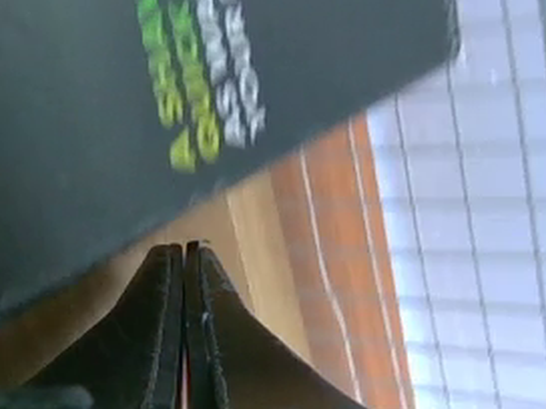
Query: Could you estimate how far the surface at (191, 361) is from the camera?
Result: 0.095 m
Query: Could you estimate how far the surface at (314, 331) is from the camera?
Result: 0.231 m
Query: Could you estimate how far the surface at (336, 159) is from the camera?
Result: 0.245 m
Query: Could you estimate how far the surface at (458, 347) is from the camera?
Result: 0.303 m
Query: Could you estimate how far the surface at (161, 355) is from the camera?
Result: 0.092 m
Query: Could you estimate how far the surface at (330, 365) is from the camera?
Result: 0.241 m
